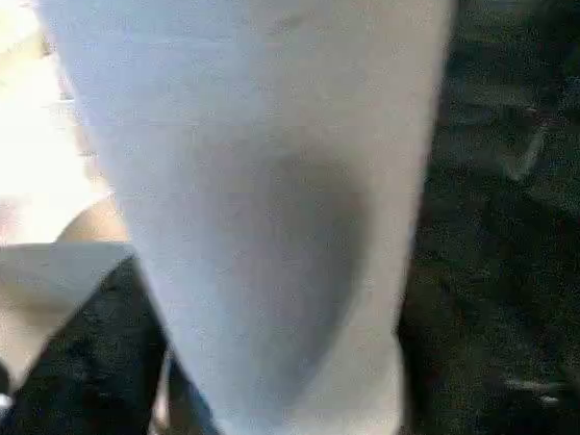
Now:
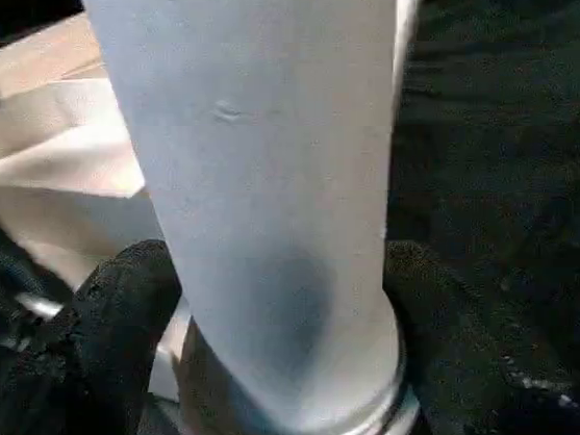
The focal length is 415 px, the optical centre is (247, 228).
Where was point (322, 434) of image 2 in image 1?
out of view
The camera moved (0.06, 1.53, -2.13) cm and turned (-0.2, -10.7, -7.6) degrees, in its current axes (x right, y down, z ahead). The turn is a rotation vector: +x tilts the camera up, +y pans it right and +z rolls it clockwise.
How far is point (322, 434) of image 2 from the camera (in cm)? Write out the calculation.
Match in image 1: out of view, so can't triangulate
Estimated depth ~ 7.6 cm
